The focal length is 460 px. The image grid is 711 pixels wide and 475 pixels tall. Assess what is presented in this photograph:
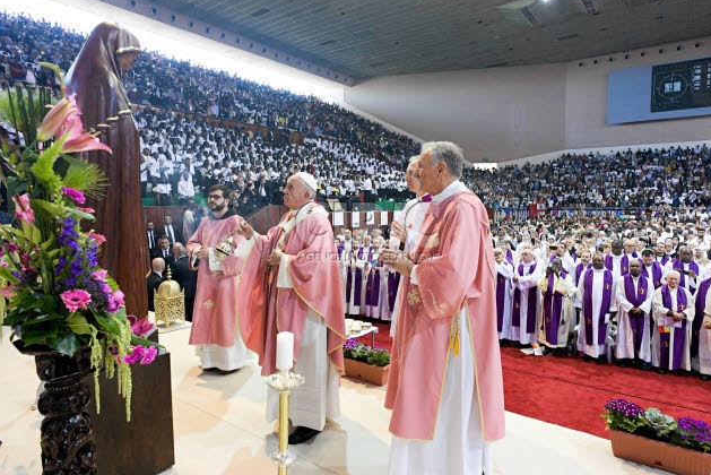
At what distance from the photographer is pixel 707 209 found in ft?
60.1

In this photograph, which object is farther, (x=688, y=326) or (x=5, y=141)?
(x=688, y=326)

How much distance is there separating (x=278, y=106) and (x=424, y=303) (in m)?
21.6

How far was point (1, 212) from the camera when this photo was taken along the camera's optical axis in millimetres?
8031

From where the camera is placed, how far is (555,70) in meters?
26.3

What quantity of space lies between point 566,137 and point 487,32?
9413 millimetres

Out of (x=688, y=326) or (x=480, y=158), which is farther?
(x=480, y=158)

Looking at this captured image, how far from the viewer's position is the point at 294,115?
23.0m

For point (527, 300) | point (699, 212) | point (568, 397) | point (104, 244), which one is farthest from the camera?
point (699, 212)

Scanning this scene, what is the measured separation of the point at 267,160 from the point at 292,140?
15.5 feet

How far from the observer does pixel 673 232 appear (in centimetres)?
1352

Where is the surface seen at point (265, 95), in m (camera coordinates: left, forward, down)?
(4.56, 23.17, -7.18)

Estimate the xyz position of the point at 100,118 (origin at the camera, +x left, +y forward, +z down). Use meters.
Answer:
(1.49, 2.71, -0.70)

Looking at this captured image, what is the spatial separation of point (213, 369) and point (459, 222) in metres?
3.96

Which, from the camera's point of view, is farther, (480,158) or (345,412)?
(480,158)

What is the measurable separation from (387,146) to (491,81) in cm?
744

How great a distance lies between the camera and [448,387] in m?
2.81

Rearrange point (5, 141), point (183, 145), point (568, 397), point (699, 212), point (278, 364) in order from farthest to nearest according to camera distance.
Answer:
point (699, 212), point (183, 145), point (568, 397), point (5, 141), point (278, 364)

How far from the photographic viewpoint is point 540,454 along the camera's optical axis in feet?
11.9

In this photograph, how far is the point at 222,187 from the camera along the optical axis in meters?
5.52

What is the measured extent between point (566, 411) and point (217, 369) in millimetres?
3961

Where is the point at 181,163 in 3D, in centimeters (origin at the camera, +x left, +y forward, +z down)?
(485, 1285, -207)

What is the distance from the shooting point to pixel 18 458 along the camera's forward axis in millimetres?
3333
